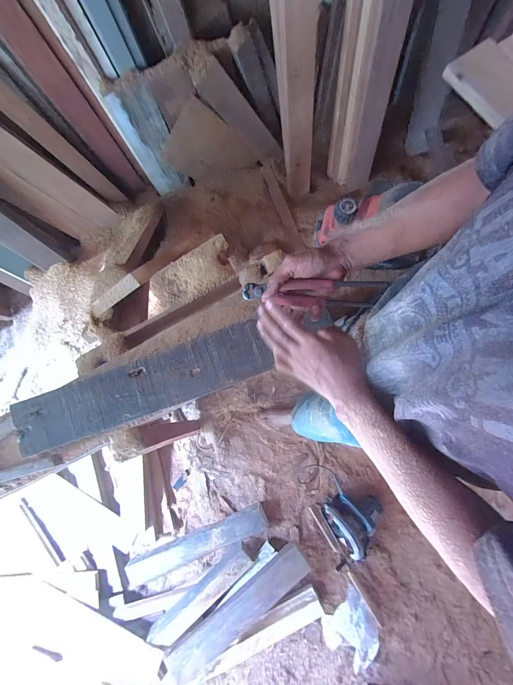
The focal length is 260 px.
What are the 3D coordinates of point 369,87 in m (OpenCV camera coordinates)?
(0.372, -0.837, 0.870)

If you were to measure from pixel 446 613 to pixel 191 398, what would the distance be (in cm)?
136.7

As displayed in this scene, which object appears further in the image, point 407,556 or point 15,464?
point 407,556

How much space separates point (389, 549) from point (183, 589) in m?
0.834

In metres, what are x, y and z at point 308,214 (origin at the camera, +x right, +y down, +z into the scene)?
(0.233, -0.576, 1.194)

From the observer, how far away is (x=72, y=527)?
1120mm

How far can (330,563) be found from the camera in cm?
110.2

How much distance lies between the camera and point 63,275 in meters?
1.056

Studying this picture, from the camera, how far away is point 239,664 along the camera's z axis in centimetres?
99.3

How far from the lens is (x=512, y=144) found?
25.5 cm

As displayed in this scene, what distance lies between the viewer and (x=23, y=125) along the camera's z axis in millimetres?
760

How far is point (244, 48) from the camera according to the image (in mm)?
857

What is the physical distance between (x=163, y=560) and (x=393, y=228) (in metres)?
1.375

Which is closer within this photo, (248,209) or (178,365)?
(178,365)

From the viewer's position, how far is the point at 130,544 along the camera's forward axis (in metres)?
1.098

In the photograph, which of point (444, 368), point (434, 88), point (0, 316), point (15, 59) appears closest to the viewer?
point (444, 368)

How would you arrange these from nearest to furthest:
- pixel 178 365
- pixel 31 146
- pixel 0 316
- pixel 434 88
1. pixel 178 365
2. pixel 31 146
3. pixel 434 88
4. pixel 0 316

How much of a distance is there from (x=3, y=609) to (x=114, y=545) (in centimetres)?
45.8

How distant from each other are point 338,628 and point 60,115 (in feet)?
6.669

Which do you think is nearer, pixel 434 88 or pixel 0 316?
pixel 434 88

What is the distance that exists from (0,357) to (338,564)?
172.2cm

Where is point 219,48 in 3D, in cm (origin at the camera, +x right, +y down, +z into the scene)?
(-11.5, -92.1, 83.1)

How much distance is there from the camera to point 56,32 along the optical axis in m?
0.690
